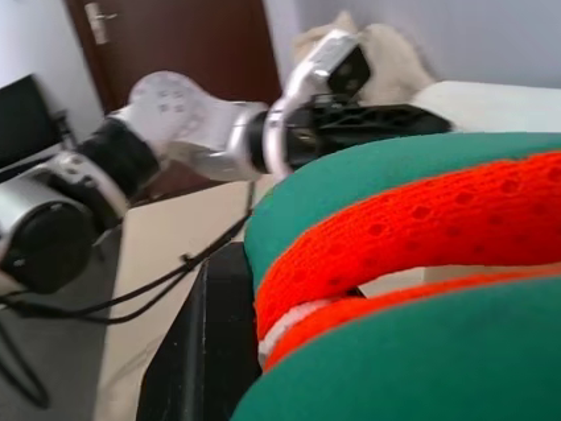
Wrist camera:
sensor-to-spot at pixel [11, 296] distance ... 0.322m
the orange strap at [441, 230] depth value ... 0.067m
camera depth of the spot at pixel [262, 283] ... 0.070m
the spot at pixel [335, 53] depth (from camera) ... 0.365m
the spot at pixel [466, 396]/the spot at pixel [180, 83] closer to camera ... the spot at pixel [466, 396]
